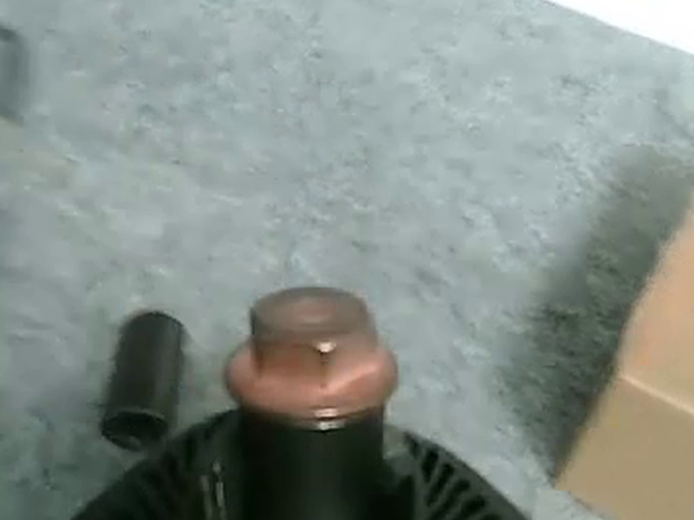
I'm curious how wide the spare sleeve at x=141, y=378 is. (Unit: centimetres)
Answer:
1.7 cm
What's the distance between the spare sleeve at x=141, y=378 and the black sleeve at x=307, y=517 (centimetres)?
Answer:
13.4 cm
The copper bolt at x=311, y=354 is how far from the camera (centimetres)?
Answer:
9.5 cm
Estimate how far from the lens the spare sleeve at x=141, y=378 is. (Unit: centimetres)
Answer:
22.8 cm
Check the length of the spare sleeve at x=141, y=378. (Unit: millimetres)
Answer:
39 mm
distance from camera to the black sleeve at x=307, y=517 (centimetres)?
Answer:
10.3 cm
